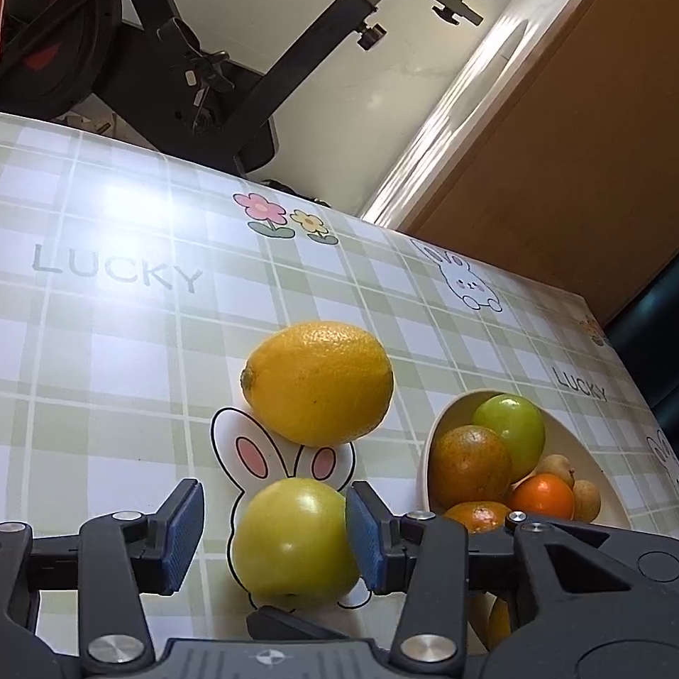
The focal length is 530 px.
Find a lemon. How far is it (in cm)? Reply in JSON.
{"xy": [316, 382], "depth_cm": 20.4}
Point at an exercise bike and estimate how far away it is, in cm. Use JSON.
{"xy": [201, 107], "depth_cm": 88.4}
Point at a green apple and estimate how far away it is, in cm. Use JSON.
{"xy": [291, 555], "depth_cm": 15.0}
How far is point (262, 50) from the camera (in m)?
1.056
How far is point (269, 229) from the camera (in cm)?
34.4
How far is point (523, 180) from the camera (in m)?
0.555
